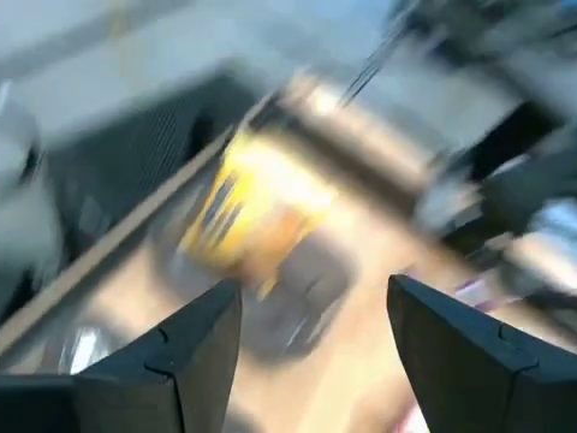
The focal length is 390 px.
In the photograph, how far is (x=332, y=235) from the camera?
53.8cm

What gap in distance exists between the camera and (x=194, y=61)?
1.936m

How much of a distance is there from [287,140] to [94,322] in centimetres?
37.5

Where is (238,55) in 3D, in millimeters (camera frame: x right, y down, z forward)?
(-270, -865, 2094)

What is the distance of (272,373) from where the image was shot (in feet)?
1.341

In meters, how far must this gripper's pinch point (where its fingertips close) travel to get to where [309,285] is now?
0.377

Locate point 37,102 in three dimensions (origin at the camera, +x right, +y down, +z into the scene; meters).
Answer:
(-0.971, -0.440, 1.468)

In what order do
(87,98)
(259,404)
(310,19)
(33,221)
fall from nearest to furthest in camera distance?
1. (259,404)
2. (33,221)
3. (87,98)
4. (310,19)

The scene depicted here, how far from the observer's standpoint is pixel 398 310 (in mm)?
99

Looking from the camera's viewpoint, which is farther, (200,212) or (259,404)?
(200,212)

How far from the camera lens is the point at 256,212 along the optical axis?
15.96 inches

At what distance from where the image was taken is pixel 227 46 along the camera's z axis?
2.106 m

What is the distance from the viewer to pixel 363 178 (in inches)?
24.13

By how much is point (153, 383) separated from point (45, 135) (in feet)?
5.420

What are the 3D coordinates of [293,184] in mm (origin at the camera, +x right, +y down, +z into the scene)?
(5, -32, 398)

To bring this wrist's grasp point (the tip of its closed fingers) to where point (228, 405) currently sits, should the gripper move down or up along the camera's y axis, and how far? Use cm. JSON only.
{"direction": "down", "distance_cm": 16.5}

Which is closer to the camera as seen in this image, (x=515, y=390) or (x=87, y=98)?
(x=515, y=390)

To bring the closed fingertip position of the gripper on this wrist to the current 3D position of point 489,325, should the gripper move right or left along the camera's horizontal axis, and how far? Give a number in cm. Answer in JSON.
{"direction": "right", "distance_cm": 3.1}

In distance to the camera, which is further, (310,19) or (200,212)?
(310,19)

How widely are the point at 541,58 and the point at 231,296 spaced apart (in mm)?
906

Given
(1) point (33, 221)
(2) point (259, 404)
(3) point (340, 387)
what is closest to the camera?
(2) point (259, 404)

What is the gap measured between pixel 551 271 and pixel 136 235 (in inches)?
25.76

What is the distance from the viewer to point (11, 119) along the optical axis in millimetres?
1349

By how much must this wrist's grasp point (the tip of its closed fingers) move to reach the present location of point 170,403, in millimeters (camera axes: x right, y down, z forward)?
(-24, 7, -54)

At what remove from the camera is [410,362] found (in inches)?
3.63

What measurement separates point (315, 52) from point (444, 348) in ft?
8.305

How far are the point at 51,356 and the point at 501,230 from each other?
58.4cm
